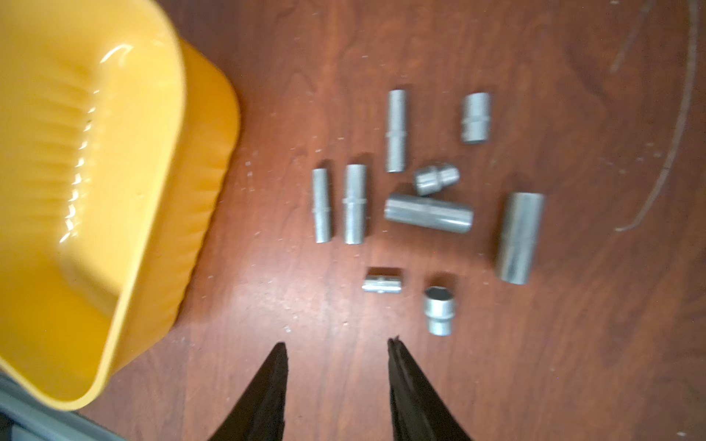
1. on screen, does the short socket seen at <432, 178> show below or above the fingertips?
above
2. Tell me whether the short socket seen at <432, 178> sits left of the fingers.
no
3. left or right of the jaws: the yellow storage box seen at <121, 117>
left
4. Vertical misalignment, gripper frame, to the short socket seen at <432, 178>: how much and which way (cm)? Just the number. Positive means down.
-4.4
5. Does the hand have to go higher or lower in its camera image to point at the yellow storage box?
up
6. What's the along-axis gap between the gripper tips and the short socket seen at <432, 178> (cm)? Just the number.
7.3
